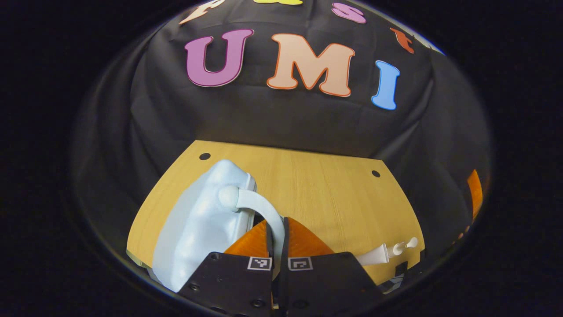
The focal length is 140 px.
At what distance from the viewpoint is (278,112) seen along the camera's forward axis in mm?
516

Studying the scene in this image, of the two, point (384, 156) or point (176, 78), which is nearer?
point (176, 78)

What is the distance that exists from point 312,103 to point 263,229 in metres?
0.50

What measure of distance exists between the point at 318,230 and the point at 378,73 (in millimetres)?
659

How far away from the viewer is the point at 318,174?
53.5cm

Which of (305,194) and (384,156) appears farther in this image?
(384,156)

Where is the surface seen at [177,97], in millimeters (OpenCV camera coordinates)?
(-465, -325, 448)

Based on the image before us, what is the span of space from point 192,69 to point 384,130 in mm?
901

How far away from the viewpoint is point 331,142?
609 millimetres

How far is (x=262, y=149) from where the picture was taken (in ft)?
2.06

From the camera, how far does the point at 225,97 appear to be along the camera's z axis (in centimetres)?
47.1

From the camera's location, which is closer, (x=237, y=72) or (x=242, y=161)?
(x=237, y=72)

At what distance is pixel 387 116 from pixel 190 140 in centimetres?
98.3

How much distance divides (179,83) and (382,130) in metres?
0.95

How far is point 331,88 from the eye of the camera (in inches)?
16.56

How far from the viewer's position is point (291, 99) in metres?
0.47

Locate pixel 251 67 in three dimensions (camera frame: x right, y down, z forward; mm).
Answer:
(-101, -371, 384)

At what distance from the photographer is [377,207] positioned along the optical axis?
0.41 m

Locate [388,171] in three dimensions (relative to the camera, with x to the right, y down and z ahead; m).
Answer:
(0.575, 0.064, 0.589)

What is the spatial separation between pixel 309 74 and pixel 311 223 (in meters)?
0.54

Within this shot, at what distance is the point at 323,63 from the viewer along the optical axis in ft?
1.15
